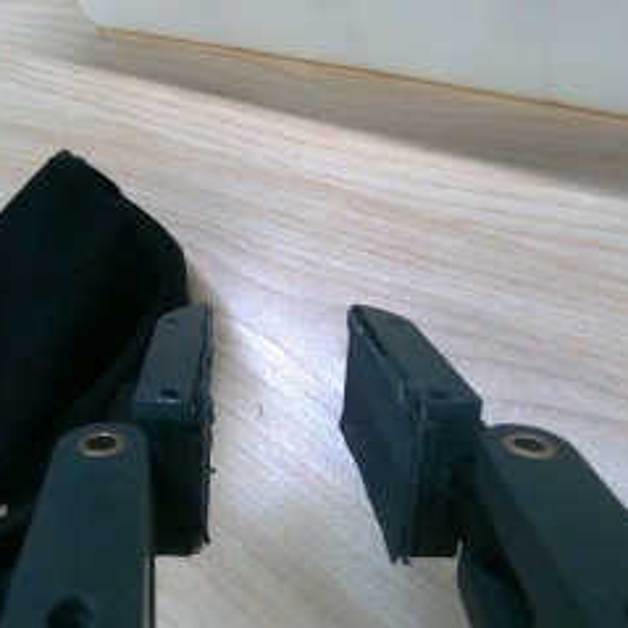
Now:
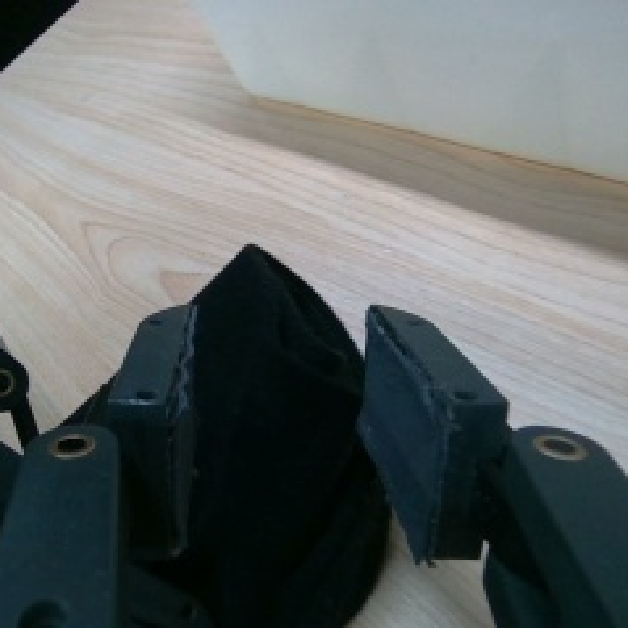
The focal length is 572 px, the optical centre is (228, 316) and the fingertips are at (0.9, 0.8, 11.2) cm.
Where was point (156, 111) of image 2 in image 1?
[8, 50]
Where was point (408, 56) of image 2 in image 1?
out of view
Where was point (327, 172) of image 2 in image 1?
[168, 92]
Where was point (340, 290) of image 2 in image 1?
[175, 195]
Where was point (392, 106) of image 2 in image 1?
[220, 23]
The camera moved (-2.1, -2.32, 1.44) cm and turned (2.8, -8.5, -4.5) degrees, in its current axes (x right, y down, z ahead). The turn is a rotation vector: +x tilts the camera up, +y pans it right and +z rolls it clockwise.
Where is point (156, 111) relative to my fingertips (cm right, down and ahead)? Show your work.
Match in image 1: (8, 50)
Lens distortion: small
Without the rotation = (8, 50) rotated by (-2.8, 8.5, 4.5) degrees = (123, 81)
Disparity in x = 123 - 156 = -33 px
Pixels from centre = 123 - 228 = -105 px
Depth = (focal length · move right - pixels from centre · move ahead) / disparity = (572 · (-2.1) - (-105) · 1.44) / (-33) = (-1201.2 - (-151.2)) / (-33) = -1050 / (-33) = 31.8 cm
Right of the camera = (x - centre x) · depth / focal length = (156 - 228) · 31.8 / 572 = -4.0 cm
Down from the camera = (y - centre y) · depth / focal length = (111 - 316) · 31.8 / 572 = -11.4 cm
Offset = (right, down, depth) - fingertips = (-4.0, -11.4, 31.8) - (0.9, 0.8, 11.2) = (-4.9, -12.2, 20.6) cm
Between the fingers? no
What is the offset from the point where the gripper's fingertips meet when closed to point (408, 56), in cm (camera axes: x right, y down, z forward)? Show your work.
Match in image 1: out of view, so can't triangulate
Depth by eye ≈ 17.0 cm
Right of the camera = (x - centre x) · depth / focal length = (408 - 228) · 17.0 / 572 = 5.3 cm
Down from the camera = (y - centre y) · depth / focal length = (56 - 316) · 17.0 / 572 = -7.7 cm
Offset = (right, down, depth) - fingertips = (5.3, -7.7, 17.0) - (0.9, 0.8, 11.2) = (4.4, -8.5, 5.8) cm
Between the fingers? no
